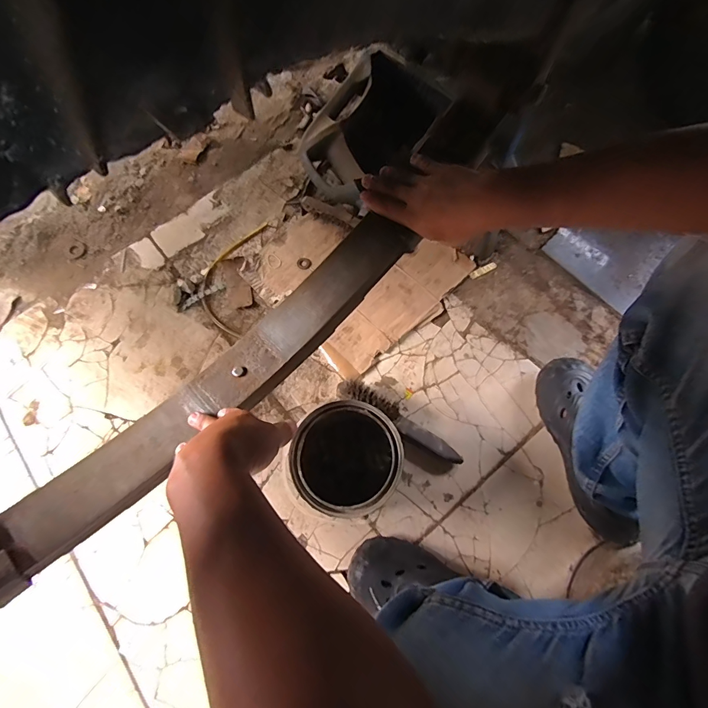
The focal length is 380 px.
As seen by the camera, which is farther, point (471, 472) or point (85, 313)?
point (85, 313)

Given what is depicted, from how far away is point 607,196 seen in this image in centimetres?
30.7

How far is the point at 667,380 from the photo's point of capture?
1.095ft

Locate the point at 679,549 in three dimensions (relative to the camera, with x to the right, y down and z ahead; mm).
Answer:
(296, 177, 347)

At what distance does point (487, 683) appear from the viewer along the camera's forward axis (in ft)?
0.722

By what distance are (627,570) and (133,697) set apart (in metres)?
0.709

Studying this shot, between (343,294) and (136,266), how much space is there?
1.798 feet

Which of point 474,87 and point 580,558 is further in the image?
point 580,558

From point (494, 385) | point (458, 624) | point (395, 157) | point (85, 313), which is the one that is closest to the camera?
point (458, 624)

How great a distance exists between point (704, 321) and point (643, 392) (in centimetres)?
8.3

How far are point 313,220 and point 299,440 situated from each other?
1.603 feet

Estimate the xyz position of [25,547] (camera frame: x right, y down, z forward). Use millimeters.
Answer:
(-287, 169, 334)

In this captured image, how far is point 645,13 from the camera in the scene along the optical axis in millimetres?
731

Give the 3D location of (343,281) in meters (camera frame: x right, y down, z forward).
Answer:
(-0.014, -0.092, 0.481)

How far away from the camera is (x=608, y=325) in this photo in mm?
712

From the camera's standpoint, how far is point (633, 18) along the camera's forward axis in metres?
0.739

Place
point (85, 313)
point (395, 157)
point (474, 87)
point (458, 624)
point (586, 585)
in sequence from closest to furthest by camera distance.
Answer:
point (458, 624) → point (474, 87) → point (586, 585) → point (85, 313) → point (395, 157)

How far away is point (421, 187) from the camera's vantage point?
16.76 inches

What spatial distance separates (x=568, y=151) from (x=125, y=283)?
1.001 meters

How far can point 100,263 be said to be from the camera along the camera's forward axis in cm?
79.9

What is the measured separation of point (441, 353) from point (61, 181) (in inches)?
25.03

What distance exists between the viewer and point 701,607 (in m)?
0.264

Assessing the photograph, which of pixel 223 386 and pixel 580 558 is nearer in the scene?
pixel 223 386
